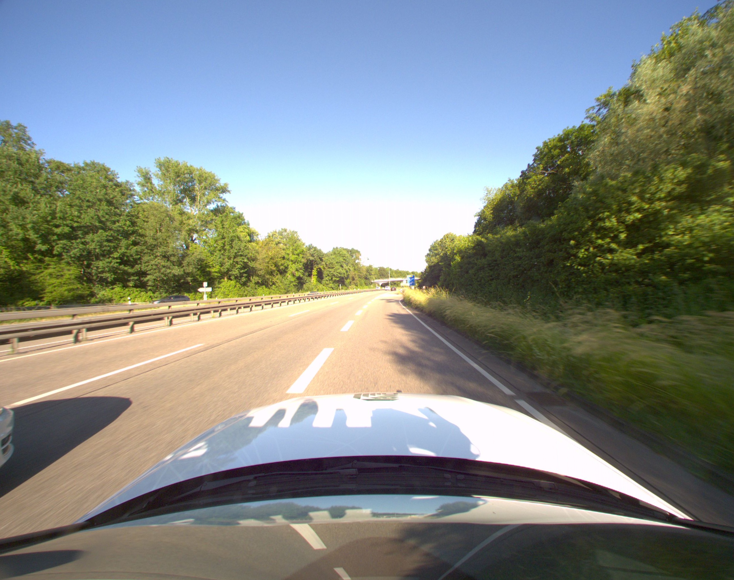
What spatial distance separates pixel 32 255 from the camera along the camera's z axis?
33833 mm

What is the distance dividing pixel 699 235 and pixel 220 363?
438 inches

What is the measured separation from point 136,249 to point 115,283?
980 centimetres

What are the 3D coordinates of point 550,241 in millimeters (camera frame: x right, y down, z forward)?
(7304, -1916, 11276)

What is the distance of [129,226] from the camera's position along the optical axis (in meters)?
37.9

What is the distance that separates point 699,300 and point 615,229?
3.20m

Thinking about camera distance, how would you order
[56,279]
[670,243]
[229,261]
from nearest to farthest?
[670,243]
[56,279]
[229,261]

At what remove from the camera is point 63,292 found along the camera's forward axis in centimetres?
3418

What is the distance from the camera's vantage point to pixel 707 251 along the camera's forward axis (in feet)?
21.8

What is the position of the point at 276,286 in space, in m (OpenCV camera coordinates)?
(-24.95, -0.45, 71.72)

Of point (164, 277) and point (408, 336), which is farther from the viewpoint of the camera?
point (164, 277)

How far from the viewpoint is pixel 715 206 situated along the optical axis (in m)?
7.55

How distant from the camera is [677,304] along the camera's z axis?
6.19m

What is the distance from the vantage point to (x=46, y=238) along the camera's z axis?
31950mm

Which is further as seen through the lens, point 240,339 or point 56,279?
point 56,279

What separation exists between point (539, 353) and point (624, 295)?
548cm

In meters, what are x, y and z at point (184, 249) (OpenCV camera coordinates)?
(-30.78, -6.35, 45.00)

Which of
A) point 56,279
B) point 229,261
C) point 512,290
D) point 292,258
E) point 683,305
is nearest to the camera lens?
point 683,305

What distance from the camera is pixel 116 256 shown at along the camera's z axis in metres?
36.3

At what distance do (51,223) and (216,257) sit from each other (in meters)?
23.5

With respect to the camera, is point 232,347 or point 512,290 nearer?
point 232,347

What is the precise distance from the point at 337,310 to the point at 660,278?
15574 millimetres

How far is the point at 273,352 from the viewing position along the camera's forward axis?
21.7ft
